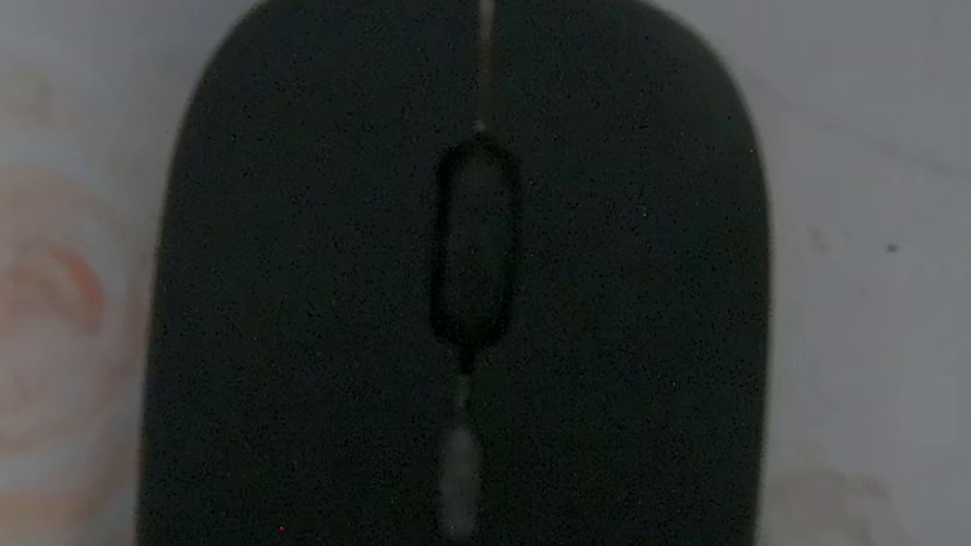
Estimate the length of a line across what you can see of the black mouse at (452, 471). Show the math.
Actual size ≈ 6.1 cm
Edge pixels: (141, 453), (756, 490)
Apparent size = √((756 - 141)² + (490 - 453)²) = 616 px
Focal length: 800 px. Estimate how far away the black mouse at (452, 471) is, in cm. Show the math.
Distance = focal length × actual size / apparent size = 800 × 6.1 / 616 = 7.9 cm
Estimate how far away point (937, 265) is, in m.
0.09
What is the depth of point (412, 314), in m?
0.08
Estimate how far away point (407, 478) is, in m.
0.08
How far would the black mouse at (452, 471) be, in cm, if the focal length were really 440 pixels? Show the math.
Distance = focal length × actual size / apparent size = 440 × 6.1 / 616 = 4.4 cm
